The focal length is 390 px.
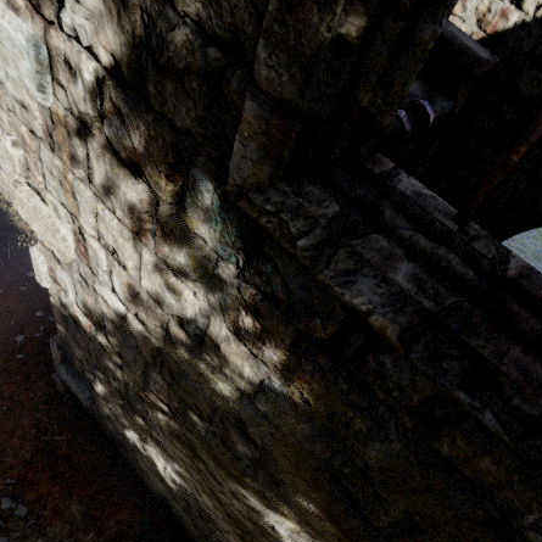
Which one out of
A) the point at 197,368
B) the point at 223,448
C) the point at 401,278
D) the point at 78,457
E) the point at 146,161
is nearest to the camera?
the point at 401,278

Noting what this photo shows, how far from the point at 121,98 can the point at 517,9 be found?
220 inches

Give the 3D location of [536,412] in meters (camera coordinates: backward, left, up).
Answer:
(-1.04, -0.75, -0.40)

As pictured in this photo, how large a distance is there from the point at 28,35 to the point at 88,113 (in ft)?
1.45

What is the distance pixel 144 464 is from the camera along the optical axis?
495cm

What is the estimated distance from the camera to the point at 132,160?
1911 mm

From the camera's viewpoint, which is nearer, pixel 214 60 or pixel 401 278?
pixel 401 278

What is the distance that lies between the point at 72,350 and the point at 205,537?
8.49ft

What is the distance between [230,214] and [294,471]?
5.18ft

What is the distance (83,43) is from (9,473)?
5725 millimetres

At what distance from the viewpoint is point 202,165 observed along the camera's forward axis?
157cm

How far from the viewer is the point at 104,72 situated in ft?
5.67

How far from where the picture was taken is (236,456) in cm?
282

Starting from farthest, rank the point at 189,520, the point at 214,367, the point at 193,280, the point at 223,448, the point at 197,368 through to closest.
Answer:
the point at 189,520
the point at 223,448
the point at 197,368
the point at 214,367
the point at 193,280

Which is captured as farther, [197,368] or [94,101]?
[197,368]

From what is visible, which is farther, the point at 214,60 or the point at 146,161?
the point at 146,161

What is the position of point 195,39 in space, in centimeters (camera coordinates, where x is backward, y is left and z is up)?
(-129, 24, 77)

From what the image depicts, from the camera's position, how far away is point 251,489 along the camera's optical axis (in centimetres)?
289

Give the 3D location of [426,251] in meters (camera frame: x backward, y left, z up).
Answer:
(-1.17, -0.49, 0.06)

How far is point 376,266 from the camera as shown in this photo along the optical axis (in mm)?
1169

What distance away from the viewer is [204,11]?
1.21m

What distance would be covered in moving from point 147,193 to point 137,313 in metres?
1.13

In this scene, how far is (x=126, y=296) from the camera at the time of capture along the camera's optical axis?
280 cm
